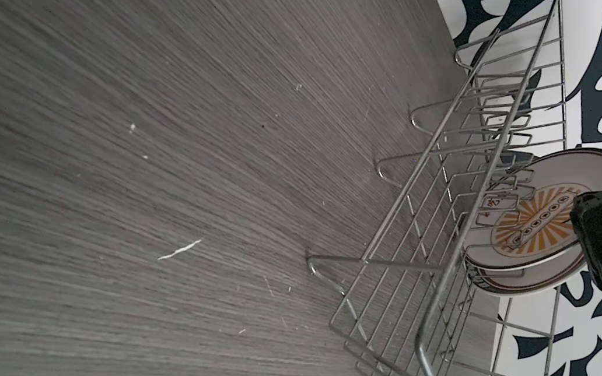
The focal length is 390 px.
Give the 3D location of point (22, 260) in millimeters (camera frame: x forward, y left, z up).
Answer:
(156, 99, -26)

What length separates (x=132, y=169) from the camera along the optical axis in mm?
187

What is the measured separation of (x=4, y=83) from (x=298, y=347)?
201mm

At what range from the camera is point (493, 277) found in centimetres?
45.8

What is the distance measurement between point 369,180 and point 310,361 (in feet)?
0.483

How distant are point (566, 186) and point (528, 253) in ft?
0.323

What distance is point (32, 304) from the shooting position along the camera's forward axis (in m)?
0.158

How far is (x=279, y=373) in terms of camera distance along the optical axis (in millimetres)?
252

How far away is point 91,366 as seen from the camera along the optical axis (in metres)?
0.171

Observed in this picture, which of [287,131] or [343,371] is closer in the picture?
[287,131]

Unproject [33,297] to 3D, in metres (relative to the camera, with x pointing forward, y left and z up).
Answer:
(0.158, 0.097, -0.039)

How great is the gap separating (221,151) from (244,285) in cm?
7.3

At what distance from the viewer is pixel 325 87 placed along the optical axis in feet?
0.950

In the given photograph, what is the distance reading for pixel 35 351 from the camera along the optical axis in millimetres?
158

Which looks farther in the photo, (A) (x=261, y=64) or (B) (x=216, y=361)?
(A) (x=261, y=64)

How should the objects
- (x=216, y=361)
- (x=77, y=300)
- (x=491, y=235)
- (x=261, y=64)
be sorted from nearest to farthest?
(x=77, y=300) → (x=216, y=361) → (x=261, y=64) → (x=491, y=235)

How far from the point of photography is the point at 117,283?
180 millimetres
